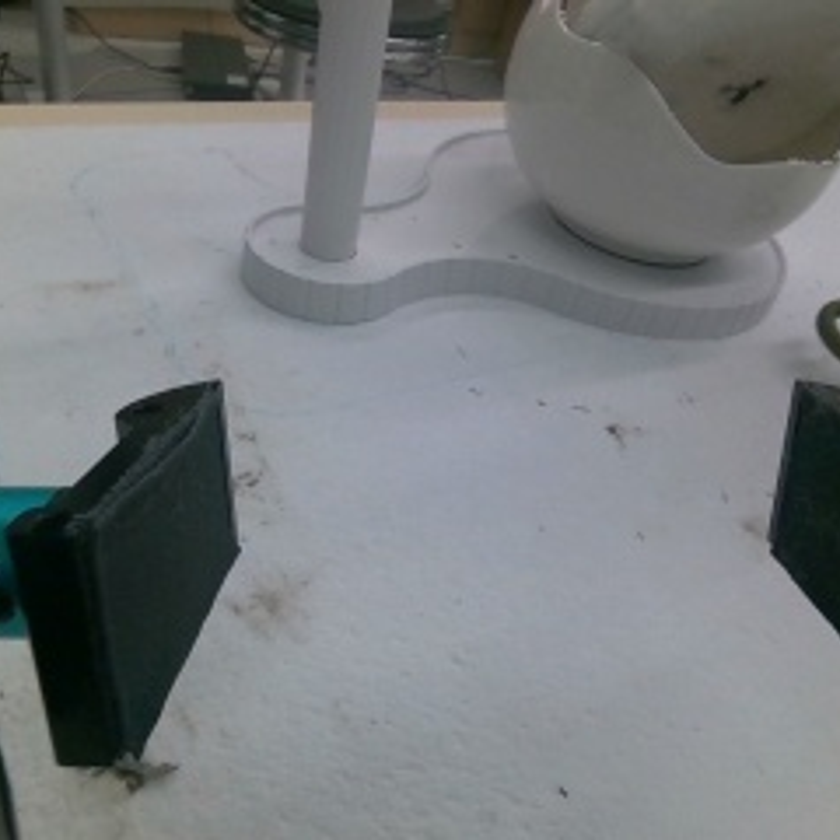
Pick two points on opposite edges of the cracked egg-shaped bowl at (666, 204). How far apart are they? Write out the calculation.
True size ≈ 12.3 cm
Edges: (505, 99), (813, 202)
Apparent size = √((813 − 505)² + (202 − 99)²) = 325 px
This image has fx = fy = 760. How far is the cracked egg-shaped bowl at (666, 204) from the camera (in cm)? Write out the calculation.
Depth = focal length × true size ÷ apparent size = 760 × 12.3 ÷ 325 = 28.8 cm
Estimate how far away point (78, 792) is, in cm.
13.2
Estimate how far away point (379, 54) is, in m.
0.227
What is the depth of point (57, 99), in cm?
157.0
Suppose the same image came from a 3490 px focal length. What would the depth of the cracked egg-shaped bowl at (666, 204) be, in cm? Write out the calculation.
Depth = focal length × true size ÷ apparent size = 3490 × 12.3 ÷ 325 = 132.1 cm
